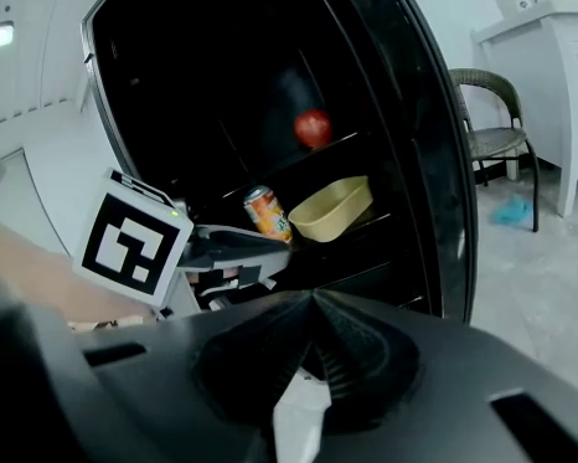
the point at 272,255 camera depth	190 mm.
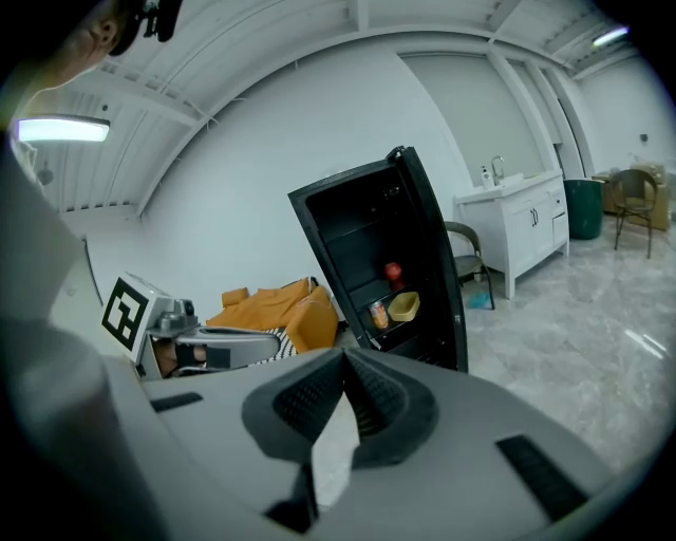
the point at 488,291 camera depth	1046 mm.
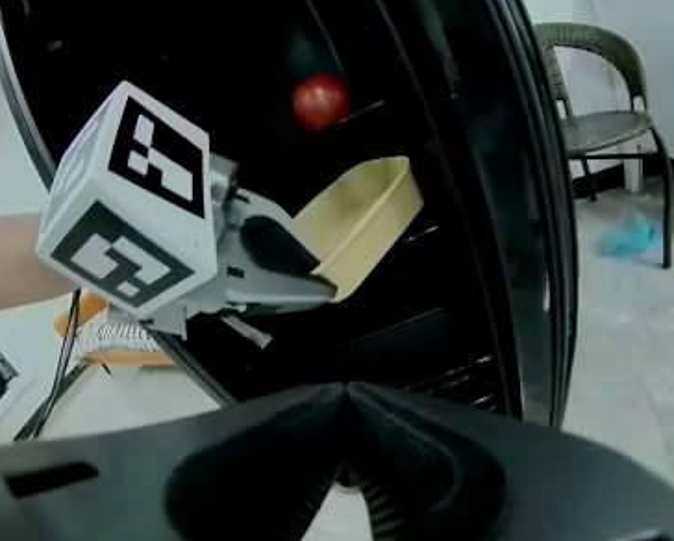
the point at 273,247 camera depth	225 mm.
